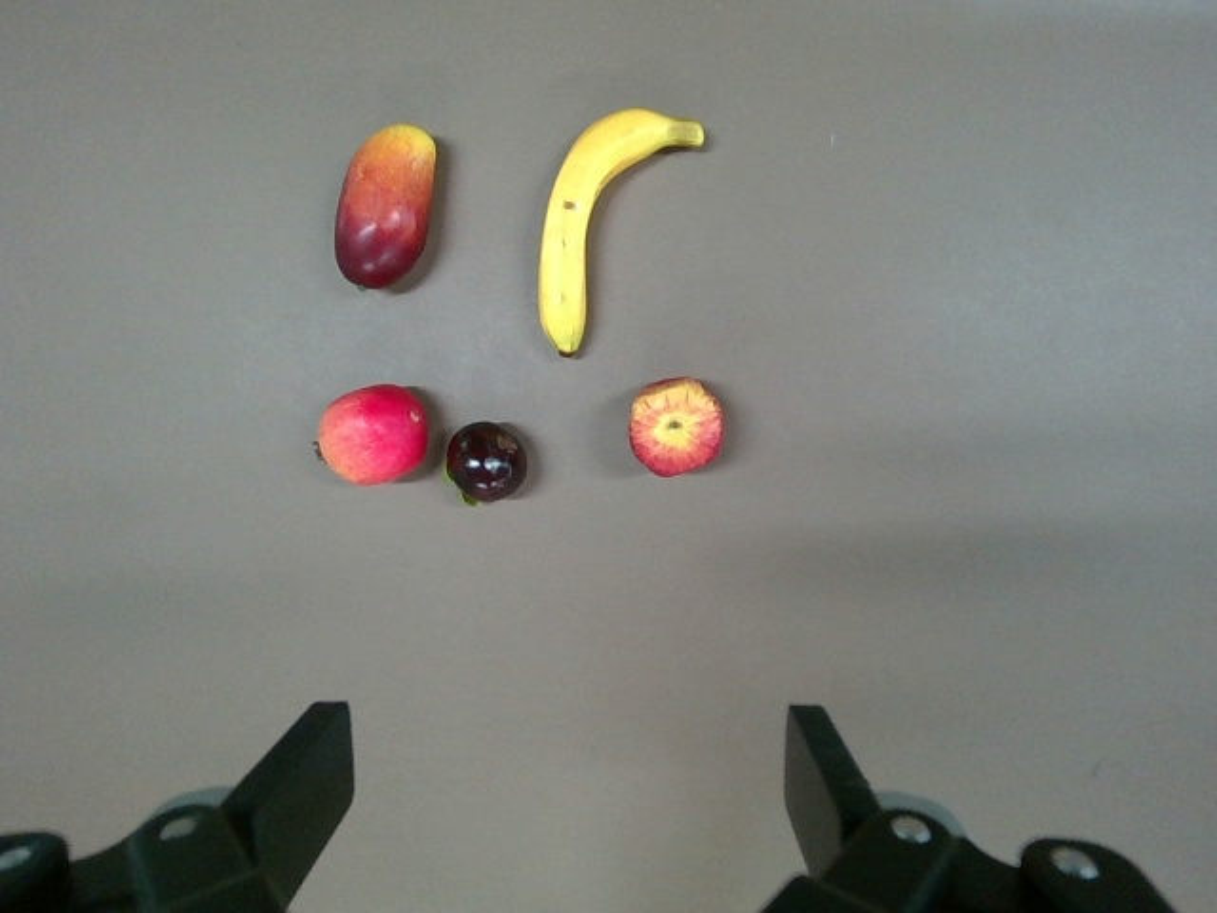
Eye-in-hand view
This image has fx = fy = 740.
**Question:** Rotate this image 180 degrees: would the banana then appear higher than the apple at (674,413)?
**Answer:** no

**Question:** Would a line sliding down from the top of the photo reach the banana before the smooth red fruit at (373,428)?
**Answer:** yes

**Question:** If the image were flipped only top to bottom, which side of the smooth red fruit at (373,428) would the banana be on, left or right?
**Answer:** right

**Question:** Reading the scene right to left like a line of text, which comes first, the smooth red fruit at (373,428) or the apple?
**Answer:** the apple

